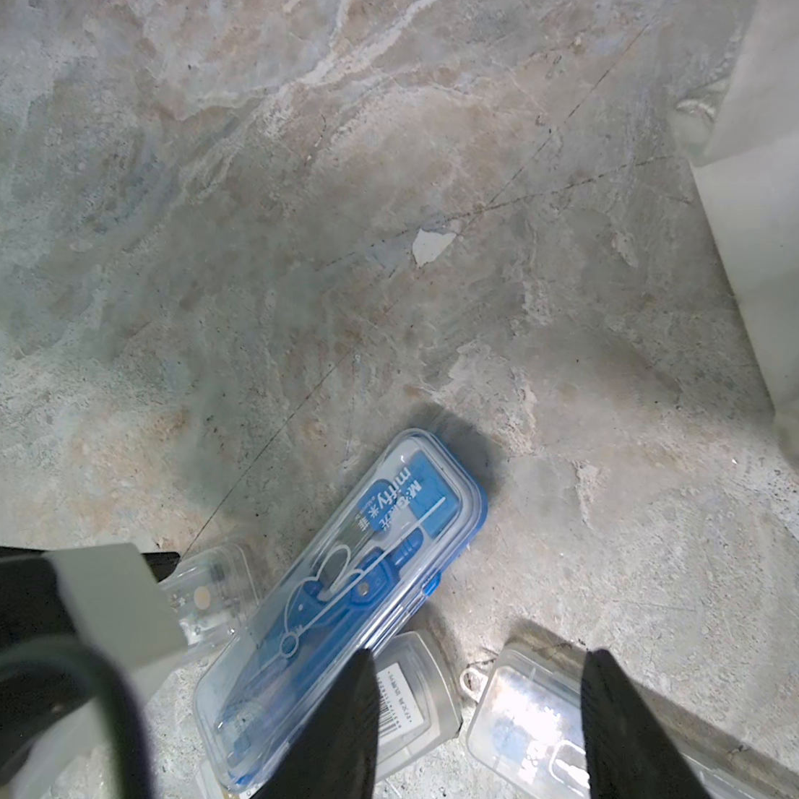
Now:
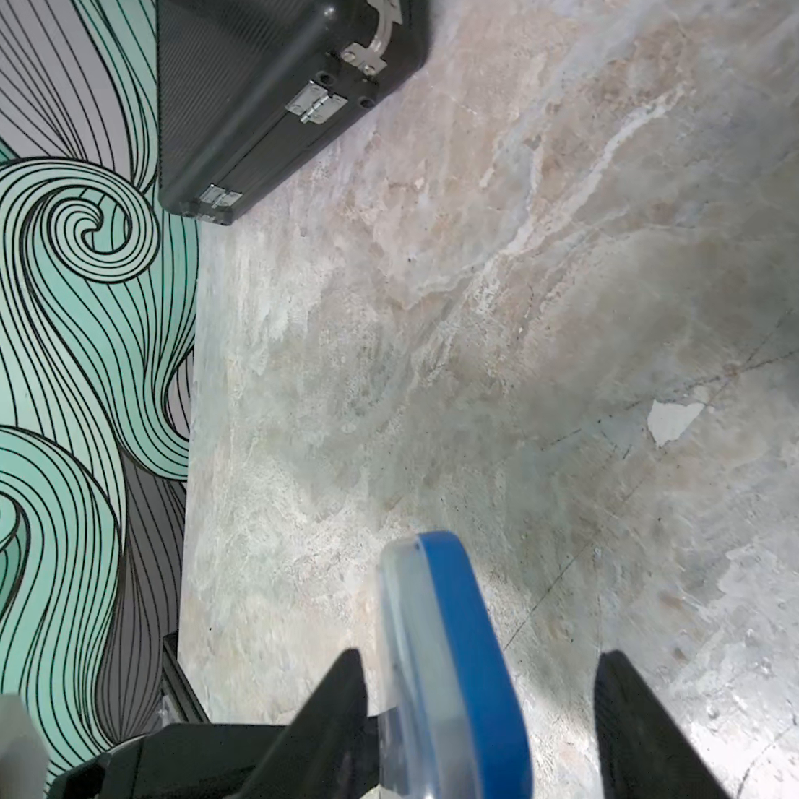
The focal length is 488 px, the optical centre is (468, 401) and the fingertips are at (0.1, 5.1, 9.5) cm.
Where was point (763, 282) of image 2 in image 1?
[507, 144]
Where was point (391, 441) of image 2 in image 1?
[142, 261]
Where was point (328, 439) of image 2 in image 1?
[46, 259]
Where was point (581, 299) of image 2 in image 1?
[370, 137]
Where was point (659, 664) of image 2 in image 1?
[397, 444]
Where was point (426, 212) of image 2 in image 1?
[217, 20]
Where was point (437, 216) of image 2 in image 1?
[230, 28]
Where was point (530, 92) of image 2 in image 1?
out of view
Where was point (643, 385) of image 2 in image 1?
[413, 216]
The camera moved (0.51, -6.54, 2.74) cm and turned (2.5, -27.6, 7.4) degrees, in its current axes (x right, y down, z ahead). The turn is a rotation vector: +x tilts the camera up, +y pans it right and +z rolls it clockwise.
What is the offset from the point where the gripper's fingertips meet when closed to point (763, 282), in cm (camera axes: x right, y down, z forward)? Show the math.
Same point in image 1: (507, 144)
Lens distortion: small, but non-square pixels can throw off triangulation
Estimated depth ≈ 15.6 cm
Right of the camera ≈ 9.4 cm
Down from the camera ≈ -3.6 cm
From the fingertips = (right, down, depth) - fingertips = (9.4, -3.6, 15.6) - (0.1, 5.1, 9.5) = (9.3, -8.7, 6.1) cm
Would the fingertips close on that exact spot? no
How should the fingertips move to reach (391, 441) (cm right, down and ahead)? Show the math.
Same point in image 1: (142, 261)
Lens distortion: small, but non-square pixels can throw off triangulation
Estimated depth ≈ 29.0 cm
Right of the camera ≈ -4.5 cm
Down from the camera ≈ 2.2 cm
From the fingertips = (right, down, depth) - fingertips = (-4.5, 2.2, 29.0) - (0.1, 5.1, 9.5) = (-4.6, -2.9, 19.5) cm
Would the fingertips close on that exact spot? no
